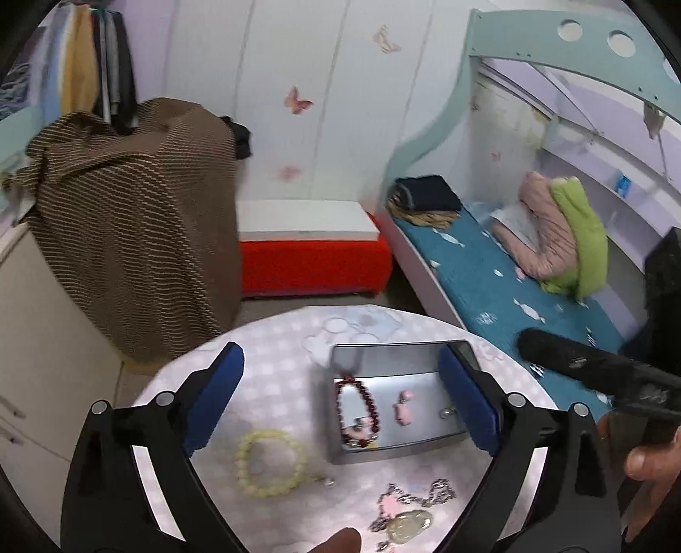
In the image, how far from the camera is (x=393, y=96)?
1003mm

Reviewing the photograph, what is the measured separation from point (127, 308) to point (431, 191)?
1266mm

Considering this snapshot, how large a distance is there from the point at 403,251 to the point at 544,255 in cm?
69.6

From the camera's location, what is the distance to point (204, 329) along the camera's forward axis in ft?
1.923

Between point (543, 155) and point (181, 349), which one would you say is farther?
point (543, 155)

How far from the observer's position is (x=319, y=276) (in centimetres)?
115.9

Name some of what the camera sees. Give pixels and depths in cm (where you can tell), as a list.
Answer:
- dark red bead bracelet [355,403]
- pale pendant [410,516]
- pink charm [402,408]: 23.5 cm
- pale yellow bead bracelet [267,461]
- grey metal box [395,451]: 16.2 cm
- teal cover [510,272]: 102.8 cm

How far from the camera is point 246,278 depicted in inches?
41.81

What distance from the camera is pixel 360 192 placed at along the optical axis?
131.9 cm

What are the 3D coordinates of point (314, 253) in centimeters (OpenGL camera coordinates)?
(-11.0, 8.2, -107.2)

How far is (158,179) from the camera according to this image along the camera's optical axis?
36.4cm

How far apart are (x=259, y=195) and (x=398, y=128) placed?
76.0 cm

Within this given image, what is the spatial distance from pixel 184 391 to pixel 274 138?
46.66 inches

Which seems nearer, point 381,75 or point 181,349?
point 181,349

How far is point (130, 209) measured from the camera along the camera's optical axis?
0.366 m

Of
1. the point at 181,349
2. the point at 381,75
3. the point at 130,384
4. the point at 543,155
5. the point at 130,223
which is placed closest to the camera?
the point at 130,223

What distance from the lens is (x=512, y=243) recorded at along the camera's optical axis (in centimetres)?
111.6

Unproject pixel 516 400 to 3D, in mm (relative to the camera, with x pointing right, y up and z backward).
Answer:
(57, -42, -64)
